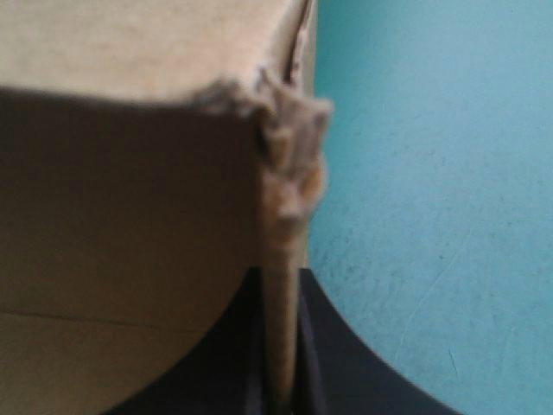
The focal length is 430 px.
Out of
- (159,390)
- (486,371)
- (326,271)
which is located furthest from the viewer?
(326,271)

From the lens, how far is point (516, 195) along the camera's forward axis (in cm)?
26.3

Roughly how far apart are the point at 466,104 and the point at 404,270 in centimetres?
13.7

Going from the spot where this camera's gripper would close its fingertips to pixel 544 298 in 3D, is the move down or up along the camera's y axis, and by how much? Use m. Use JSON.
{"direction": "down", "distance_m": 0.027}

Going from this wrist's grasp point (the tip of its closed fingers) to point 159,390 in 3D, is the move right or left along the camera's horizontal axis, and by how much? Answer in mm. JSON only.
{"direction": "left", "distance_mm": 19}

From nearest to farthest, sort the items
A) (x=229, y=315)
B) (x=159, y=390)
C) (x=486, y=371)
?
(x=159, y=390) < (x=229, y=315) < (x=486, y=371)

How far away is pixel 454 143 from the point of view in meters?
0.288

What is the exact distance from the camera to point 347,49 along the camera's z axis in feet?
1.145

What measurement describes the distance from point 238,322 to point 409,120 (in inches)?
9.78

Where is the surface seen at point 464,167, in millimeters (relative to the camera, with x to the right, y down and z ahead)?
(122, -13, 277)

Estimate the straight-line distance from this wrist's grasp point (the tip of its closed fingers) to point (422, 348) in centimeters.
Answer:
13.4

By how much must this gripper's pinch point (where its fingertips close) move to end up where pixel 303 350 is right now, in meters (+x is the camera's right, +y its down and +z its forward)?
(0.004, -0.001, -0.041)

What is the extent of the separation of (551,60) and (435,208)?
6.33 inches

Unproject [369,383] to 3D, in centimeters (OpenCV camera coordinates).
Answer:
(1.5, 3.1, 6.8)

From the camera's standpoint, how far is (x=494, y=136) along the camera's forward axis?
288mm

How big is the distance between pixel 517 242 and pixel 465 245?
2.9 centimetres

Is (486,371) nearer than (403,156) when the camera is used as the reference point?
Yes

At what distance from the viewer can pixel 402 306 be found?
0.233m

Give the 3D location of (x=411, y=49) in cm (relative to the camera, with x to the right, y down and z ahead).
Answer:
(10.8, -10.9, 34.1)

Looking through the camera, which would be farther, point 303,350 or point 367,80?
point 367,80

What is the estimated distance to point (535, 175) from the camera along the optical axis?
0.881 feet

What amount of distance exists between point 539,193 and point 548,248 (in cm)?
3.7

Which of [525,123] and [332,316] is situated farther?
[525,123]

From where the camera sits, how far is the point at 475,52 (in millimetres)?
331

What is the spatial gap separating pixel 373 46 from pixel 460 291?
0.677 feet

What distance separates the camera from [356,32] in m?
0.359

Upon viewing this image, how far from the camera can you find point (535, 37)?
33.3 cm
